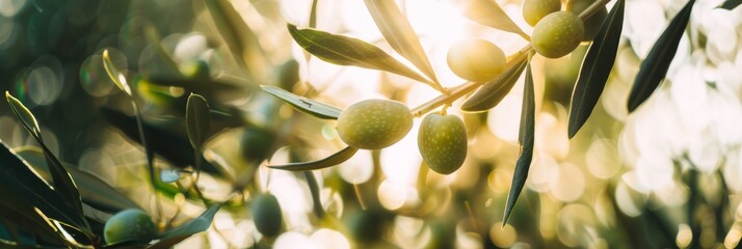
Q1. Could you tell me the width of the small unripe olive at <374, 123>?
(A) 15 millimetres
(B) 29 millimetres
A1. (A)

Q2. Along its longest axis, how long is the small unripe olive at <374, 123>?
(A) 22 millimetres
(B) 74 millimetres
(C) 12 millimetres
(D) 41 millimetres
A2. (A)

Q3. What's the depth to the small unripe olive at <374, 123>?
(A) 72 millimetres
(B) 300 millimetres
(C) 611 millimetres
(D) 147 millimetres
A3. (B)

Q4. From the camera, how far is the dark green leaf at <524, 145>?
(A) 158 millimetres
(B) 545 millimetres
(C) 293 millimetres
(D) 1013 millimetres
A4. (C)

